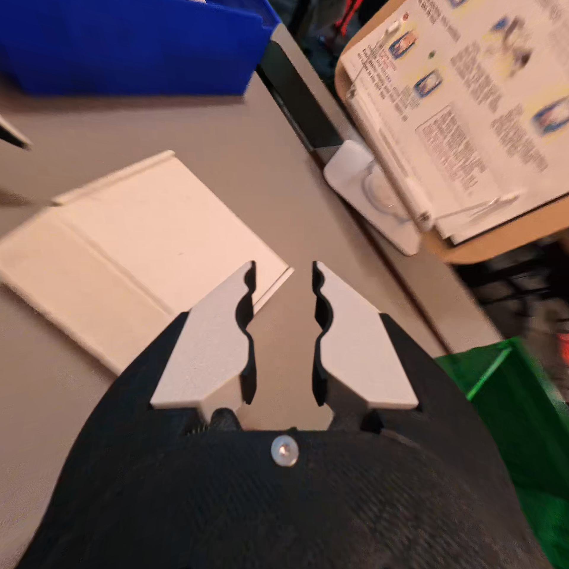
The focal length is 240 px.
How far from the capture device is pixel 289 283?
0.963 ft

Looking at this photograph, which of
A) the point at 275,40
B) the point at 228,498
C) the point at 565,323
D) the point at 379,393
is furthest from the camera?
the point at 565,323

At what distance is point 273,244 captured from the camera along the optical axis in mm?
303

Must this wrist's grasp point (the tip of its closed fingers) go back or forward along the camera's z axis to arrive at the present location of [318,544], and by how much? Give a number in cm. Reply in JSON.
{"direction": "back", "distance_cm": 11.4}

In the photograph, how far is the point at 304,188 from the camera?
0.369 m

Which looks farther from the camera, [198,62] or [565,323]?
[565,323]

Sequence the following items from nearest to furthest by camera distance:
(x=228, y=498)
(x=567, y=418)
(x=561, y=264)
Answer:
1. (x=228, y=498)
2. (x=567, y=418)
3. (x=561, y=264)

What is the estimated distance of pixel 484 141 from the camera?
10.50 inches

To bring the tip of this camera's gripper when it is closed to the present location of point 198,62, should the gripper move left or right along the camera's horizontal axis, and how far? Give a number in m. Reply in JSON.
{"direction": "left", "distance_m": 0.104}

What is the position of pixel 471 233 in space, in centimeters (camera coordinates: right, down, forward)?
(22.0, -6.0, 28.0)

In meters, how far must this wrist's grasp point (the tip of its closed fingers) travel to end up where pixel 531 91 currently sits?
0.328

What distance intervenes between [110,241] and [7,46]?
0.187 meters

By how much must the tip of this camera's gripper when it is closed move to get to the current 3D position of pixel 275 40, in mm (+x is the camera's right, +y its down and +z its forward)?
(-19, -480, 330)

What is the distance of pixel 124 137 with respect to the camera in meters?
0.261

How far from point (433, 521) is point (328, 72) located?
9.743 feet

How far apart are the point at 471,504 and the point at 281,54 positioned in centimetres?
65.9

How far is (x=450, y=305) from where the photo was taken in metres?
0.435

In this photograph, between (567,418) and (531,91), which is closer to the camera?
(531,91)

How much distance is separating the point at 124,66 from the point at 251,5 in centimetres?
19.4

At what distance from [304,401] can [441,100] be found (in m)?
0.377

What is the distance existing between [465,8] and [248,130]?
0.919ft

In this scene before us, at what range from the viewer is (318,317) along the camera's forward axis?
0.361 feet

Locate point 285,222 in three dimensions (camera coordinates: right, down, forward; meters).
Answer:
(0.001, -0.085, 0.326)

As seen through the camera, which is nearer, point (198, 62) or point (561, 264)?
point (198, 62)

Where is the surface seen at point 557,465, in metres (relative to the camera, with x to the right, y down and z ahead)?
(0.324, 0.215, 0.284)

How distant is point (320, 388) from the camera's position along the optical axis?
0.245 feet

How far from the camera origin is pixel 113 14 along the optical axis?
0.677 feet
